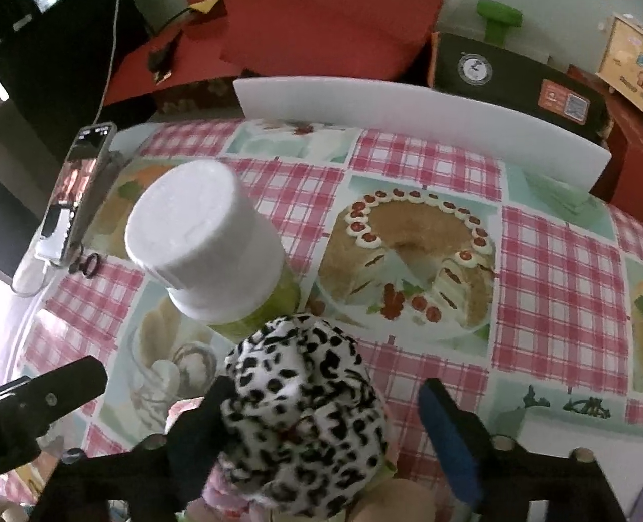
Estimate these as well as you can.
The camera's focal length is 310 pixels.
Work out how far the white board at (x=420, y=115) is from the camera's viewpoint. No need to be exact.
0.26 m
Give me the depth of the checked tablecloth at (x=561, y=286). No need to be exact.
0.16 m
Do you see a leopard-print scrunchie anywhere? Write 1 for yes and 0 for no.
1
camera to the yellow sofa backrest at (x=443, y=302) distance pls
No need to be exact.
not in view
